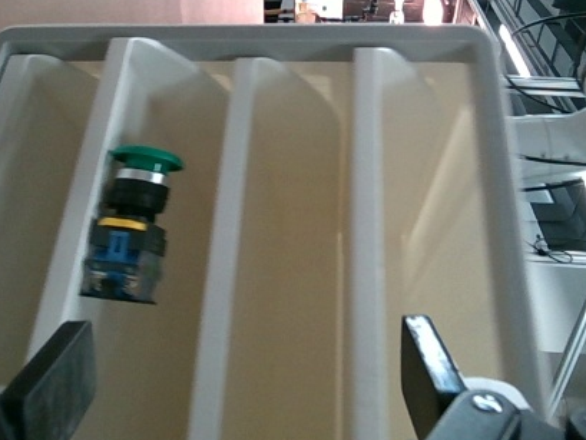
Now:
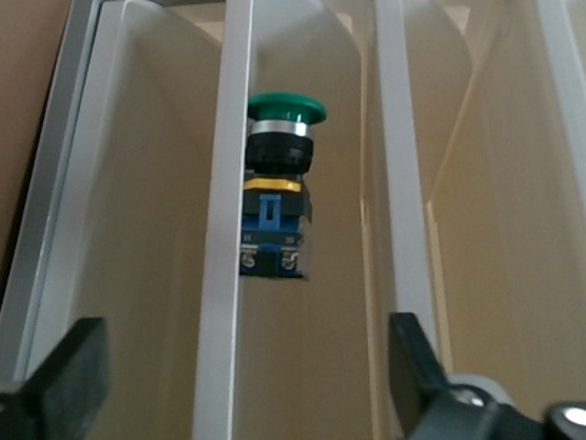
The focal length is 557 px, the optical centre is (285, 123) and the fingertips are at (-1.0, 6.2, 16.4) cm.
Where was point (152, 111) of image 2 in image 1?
[53, 146]
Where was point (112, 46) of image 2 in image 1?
[12, 93]
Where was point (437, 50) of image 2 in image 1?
[299, 111]
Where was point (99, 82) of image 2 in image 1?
out of view
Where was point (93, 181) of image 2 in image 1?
out of view
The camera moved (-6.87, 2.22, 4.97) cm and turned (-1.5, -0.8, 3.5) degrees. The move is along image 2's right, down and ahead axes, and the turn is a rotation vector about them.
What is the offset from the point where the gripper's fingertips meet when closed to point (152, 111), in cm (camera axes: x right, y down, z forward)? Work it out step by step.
Same point in image 1: (53, 146)
Lens distortion: small
Without the rotation = (53, 146) rotated by (1.5, 0.8, -3.5) degrees = (64, 145)
Shift in x = 64 - 152 = -88 px
Pixels from centre = 64 - 285 = -221 px
Depth = (focal length · move right - pixels from centre · move ahead) / shift = (557 · (-6.87) - (-221) · 4.97) / (-88) = (-3826.59 - (-1098.37)) / (-88) = -2728.22 / (-88) = 31.0 cm
Right of the camera = (x - centre x) · depth / focal length = (152 - 285) · 31.0 / 557 = -7.4 cm
Down from the camera = (y - centre y) · depth / focal length = (111 - 123) · 31.0 / 557 = -0.7 cm
From the fingertips = (right, down, depth) - fingertips = (-7.4, -0.7, 31.0) - (-1.0, 6.2, 16.4) = (-6.4, -6.9, 14.6) cm
Between the fingers? no
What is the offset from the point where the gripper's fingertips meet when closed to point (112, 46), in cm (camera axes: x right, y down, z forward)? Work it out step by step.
Same point in image 1: (12, 93)
Lens distortion: small
Without the rotation = (12, 93) rotated by (1.5, 0.8, -3.5) degrees = (19, 95)
Shift in x = 19 - 112 = -93 px
Pixels from centre = 19 - 285 = -266 px
Depth = (focal length · move right - pixels from centre · move ahead) / shift = (557 · (-6.87) - (-266) · 4.97) / (-93) = (-3826.59 - (-1322.02)) / (-93) = -2504.57 / (-93) = 26.9 cm
Right of the camera = (x - centre x) · depth / focal length = (112 - 285) · 26.9 / 557 = -8.4 cm
Down from the camera = (y - centre y) · depth / focal length = (46 - 123) · 26.9 / 557 = -3.7 cm
From the fingertips = (right, down, depth) - fingertips = (-8.4, -3.7, 26.9) - (-1.0, 6.2, 16.4) = (-7.4, -9.9, 10.5) cm
Between the fingers? no
